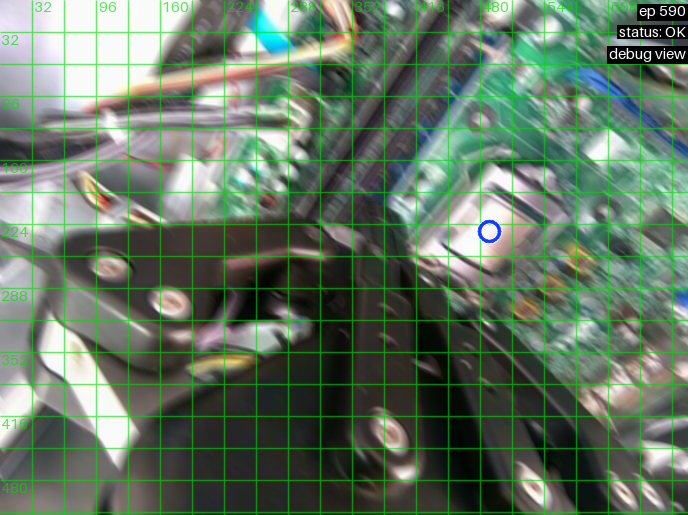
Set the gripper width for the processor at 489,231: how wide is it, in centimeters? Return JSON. {"result_cm": 3.2}
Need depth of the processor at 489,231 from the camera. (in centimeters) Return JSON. {"result_cm": 19.7}
